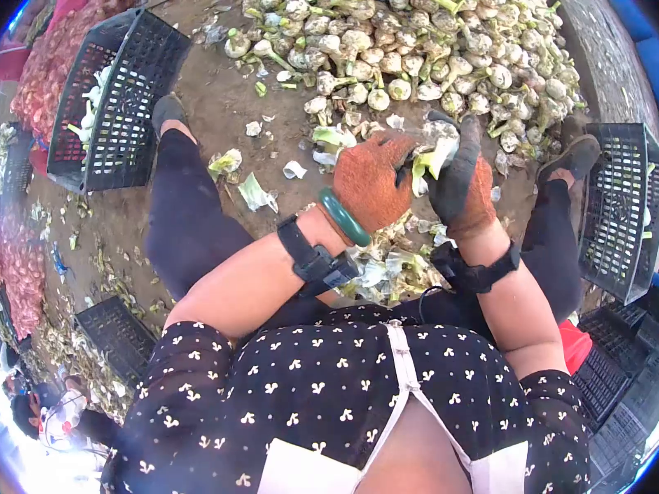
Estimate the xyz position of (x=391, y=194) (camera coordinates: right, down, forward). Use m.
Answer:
(0.053, -0.045, 0.210)

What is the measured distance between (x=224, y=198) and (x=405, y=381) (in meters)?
0.541

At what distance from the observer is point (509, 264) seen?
8.47 inches

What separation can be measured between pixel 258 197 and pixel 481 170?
457 millimetres

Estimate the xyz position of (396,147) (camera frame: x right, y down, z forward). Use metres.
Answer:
(0.057, -0.085, 0.200)

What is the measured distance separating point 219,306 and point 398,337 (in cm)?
17.0

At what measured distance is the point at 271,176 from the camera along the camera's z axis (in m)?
0.549

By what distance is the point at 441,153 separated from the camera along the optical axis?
0.220 meters

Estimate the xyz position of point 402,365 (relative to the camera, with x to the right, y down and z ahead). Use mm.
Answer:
(56, 92, 176)

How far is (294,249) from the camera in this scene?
23.2cm

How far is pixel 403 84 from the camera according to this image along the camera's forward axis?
1.466 ft

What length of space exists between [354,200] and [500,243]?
15.6 cm

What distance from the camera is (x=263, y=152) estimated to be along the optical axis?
53.8cm

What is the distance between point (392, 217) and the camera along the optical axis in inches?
9.04

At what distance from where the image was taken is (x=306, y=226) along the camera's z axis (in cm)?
23.7

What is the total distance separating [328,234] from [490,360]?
191 mm

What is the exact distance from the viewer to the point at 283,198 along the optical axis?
0.558m

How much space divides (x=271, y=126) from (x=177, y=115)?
0.238 meters
